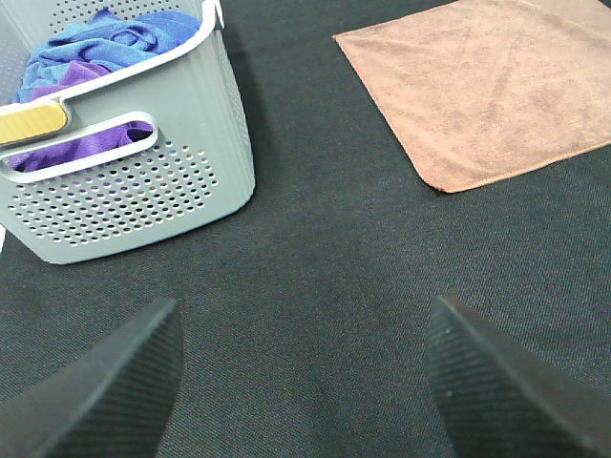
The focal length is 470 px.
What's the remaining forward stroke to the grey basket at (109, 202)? Roughly 28.7 cm ahead of the tips.
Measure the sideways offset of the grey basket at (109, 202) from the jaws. 16.5 cm left or so.
